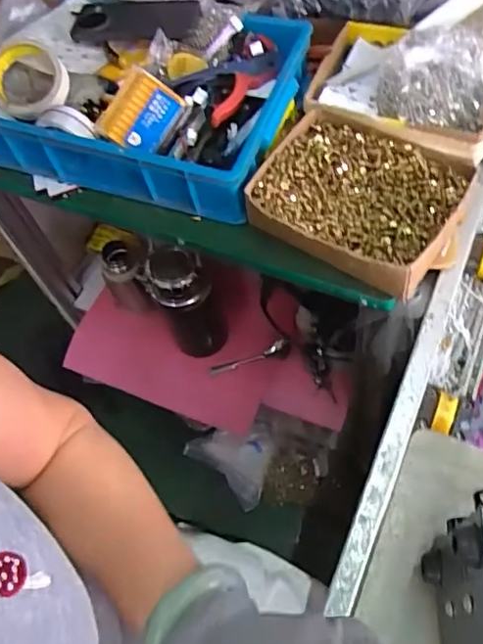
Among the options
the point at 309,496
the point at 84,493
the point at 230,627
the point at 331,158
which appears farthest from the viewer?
the point at 309,496

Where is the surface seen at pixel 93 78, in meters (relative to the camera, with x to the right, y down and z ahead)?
(-0.189, -0.313, 0.711)

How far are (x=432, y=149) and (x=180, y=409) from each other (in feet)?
2.122

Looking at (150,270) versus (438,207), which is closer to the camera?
(438,207)

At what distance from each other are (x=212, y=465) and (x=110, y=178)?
760 millimetres

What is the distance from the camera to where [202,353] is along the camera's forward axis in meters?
1.012

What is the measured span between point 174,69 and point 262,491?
871 millimetres

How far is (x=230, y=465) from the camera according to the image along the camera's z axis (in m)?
1.235

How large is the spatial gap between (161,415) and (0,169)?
0.685 m

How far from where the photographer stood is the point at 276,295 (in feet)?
2.925

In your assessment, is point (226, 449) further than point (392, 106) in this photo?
Yes

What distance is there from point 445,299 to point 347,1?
433 mm

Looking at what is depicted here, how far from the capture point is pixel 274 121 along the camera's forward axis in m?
0.621

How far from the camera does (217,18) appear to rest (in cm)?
70.0

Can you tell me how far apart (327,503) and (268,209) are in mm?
813

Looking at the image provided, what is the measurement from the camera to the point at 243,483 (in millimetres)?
1221

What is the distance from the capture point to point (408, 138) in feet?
2.026

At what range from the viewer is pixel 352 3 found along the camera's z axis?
705 mm

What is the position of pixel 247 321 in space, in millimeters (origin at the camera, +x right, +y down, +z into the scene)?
(12, -2, 961)

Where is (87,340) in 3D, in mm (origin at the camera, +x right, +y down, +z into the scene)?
(-305, 35, 1120)

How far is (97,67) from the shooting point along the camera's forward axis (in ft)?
2.319

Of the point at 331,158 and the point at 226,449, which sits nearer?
the point at 331,158

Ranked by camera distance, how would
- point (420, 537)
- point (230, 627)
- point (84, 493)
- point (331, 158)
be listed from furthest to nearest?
point (331, 158) > point (420, 537) > point (84, 493) > point (230, 627)
